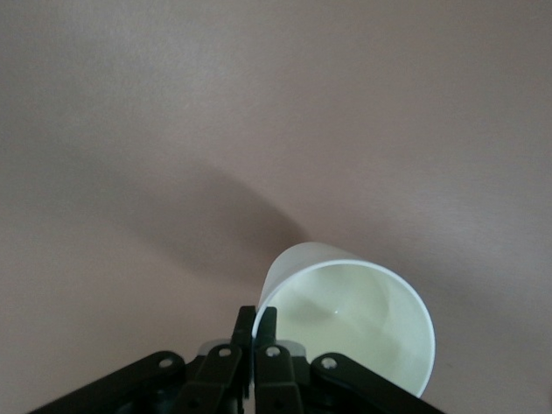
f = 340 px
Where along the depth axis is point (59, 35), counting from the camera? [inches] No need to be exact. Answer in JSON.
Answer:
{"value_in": 9}
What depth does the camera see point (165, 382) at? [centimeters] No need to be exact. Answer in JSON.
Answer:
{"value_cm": 11}
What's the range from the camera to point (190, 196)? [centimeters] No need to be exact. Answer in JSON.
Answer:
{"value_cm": 24}
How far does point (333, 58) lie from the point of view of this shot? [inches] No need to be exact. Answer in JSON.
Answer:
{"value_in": 9}
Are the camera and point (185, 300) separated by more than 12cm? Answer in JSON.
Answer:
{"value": true}
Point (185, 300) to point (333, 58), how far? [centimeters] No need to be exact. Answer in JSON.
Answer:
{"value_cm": 20}
